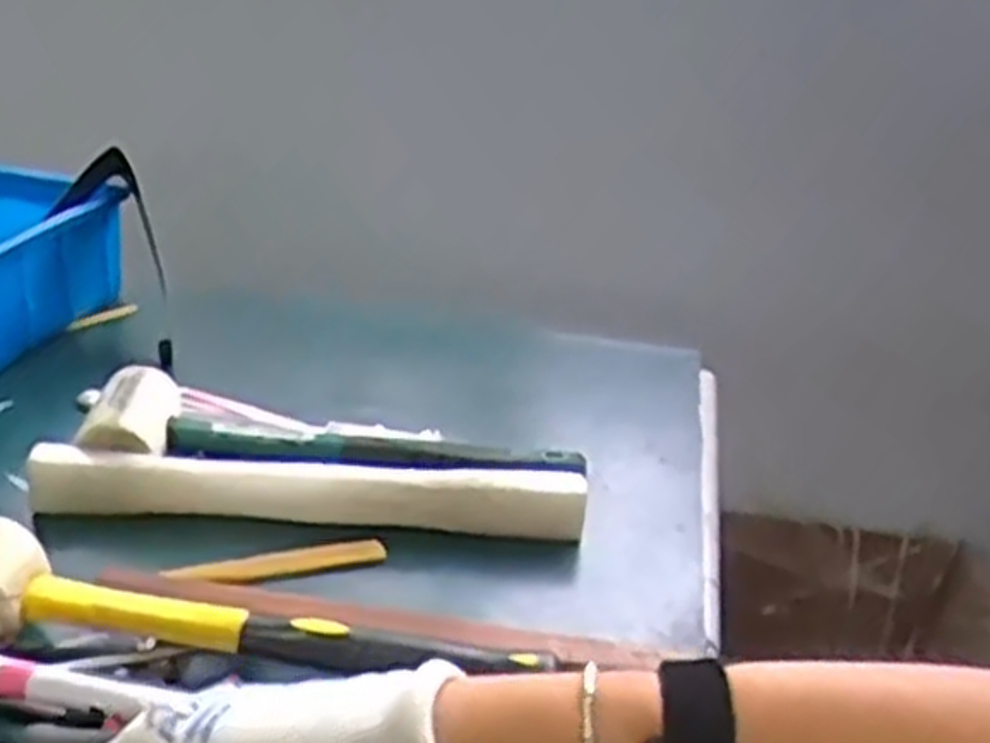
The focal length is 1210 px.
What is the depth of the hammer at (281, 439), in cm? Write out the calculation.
Edge pixels: (85, 417), (585, 458)
Physical size across the line of sight ≈ 29.6 cm
Apparent size = √((585 - 85)² + (458 - 417)²) = 502 px
Distance from the camera = focal length · physical size / apparent size = 1210 · 29.6 / 502 = 71.3 cm
